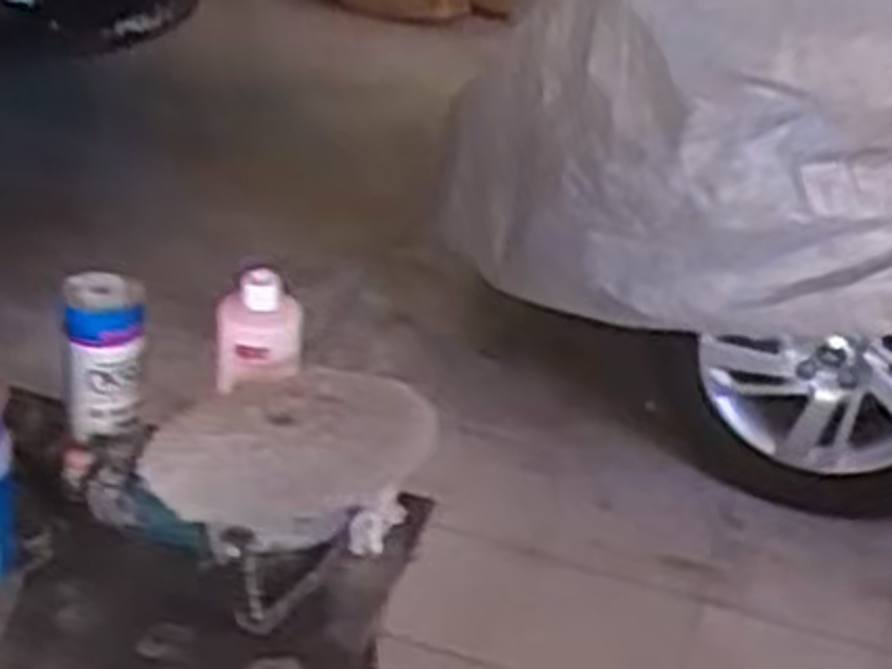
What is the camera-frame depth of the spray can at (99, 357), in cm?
150.6
